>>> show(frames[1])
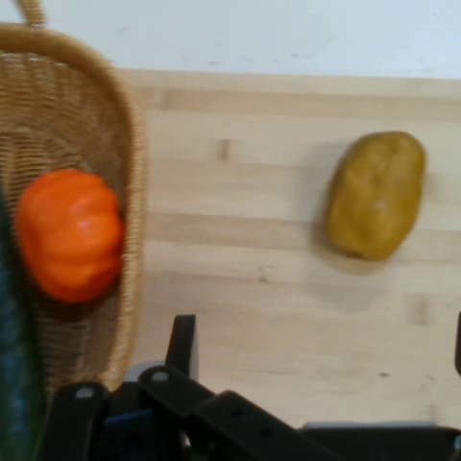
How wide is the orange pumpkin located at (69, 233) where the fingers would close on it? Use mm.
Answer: 68
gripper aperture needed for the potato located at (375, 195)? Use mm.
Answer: 58
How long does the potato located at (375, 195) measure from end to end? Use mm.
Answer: 87
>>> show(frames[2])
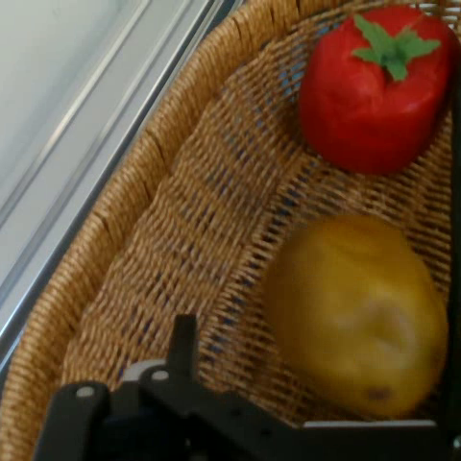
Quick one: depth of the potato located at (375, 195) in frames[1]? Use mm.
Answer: 365
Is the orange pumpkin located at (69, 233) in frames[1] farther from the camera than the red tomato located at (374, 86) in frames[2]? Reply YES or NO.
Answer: YES.
